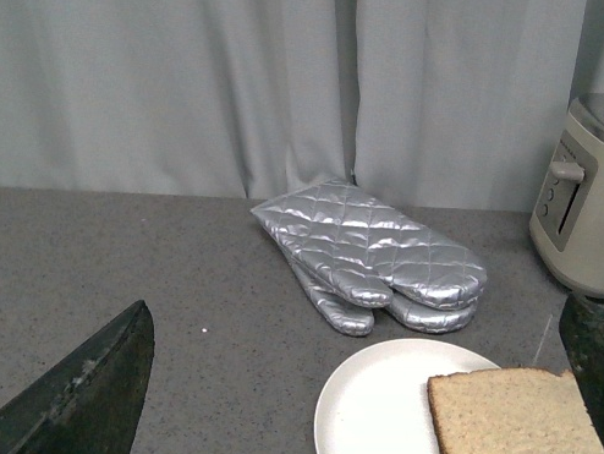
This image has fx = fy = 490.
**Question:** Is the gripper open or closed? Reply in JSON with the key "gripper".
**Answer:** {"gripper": "open"}

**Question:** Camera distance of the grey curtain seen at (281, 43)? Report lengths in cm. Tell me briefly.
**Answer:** About 58.3 cm.

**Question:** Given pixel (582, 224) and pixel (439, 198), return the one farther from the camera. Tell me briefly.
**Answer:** Pixel (439, 198), it's more distant.

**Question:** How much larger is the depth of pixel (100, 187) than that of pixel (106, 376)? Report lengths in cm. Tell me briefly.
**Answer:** 64.0 cm.

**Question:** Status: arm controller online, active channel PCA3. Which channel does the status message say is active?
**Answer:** The active channel is PCA3.

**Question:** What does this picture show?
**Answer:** A slice of bread on a white plate sits on a dark speckled table, with silver quilted oven mitts, part of a toaster and a grey curtain behind it.

